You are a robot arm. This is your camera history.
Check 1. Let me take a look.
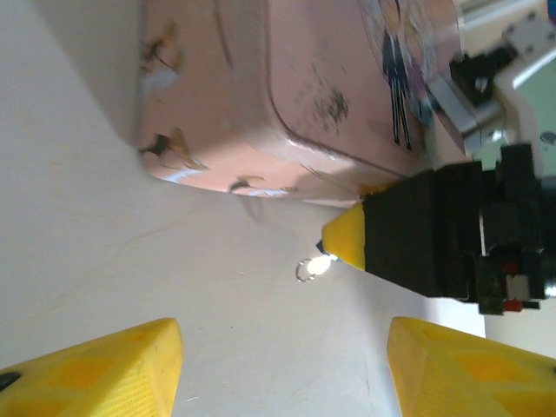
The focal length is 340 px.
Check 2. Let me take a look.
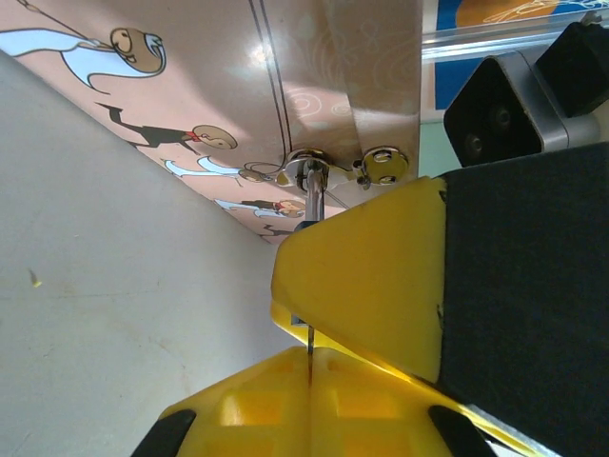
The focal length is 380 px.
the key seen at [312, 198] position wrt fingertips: 0 mm right; 33 mm up; 30 mm forward.
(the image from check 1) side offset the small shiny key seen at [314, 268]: 25 mm right.
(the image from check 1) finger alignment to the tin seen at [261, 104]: 8 mm left; 54 mm up.
